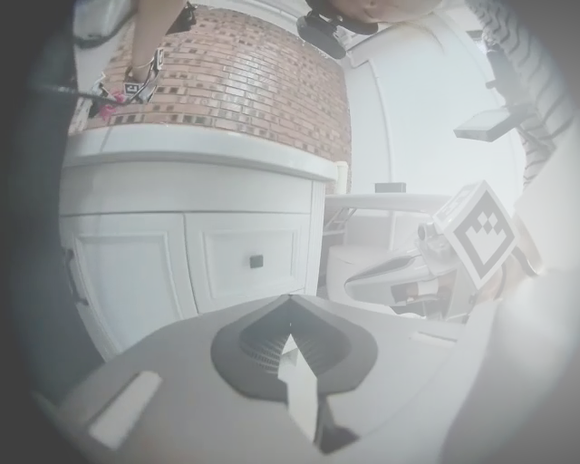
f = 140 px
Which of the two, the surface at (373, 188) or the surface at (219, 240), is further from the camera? The surface at (373, 188)
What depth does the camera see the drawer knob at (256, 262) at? 0.282 metres
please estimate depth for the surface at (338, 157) 1.055 metres
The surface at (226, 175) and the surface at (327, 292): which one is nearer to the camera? The surface at (226, 175)
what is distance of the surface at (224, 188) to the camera 0.237 metres
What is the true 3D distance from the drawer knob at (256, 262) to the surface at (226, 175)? 0.186 metres
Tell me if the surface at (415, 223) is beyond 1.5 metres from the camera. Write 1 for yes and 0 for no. 0
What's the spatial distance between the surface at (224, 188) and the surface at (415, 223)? 1.113 metres
